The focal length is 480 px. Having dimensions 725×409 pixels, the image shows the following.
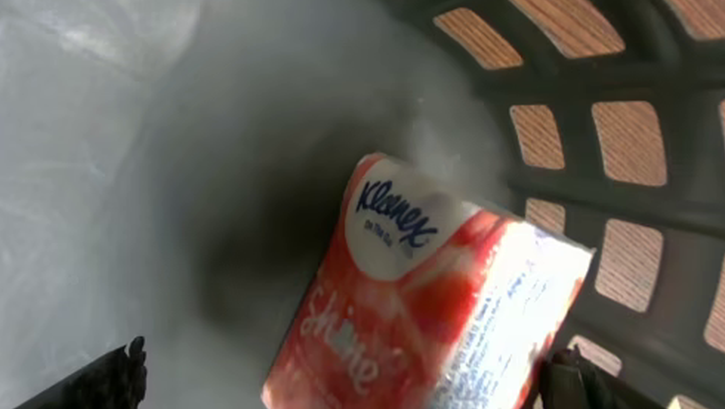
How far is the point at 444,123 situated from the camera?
0.554 ft

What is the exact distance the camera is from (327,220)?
0.159 meters

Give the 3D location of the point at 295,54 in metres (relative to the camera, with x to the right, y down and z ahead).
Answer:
(-0.020, -0.045, 0.144)

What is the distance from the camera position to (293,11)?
0.141 m

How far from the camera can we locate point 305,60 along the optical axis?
0.146 meters

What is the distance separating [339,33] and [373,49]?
0.040ft

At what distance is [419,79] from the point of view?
0.530 feet

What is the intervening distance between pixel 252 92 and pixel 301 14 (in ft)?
0.090

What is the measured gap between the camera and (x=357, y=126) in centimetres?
15.7

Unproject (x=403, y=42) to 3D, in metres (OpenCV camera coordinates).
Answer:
(0.013, -0.052, 0.156)

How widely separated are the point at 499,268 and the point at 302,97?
0.088 metres

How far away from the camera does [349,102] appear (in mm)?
154

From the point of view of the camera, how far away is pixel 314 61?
5.79 inches

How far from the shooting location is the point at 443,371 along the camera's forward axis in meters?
0.087

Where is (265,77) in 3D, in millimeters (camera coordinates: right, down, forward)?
(-29, -38, 142)
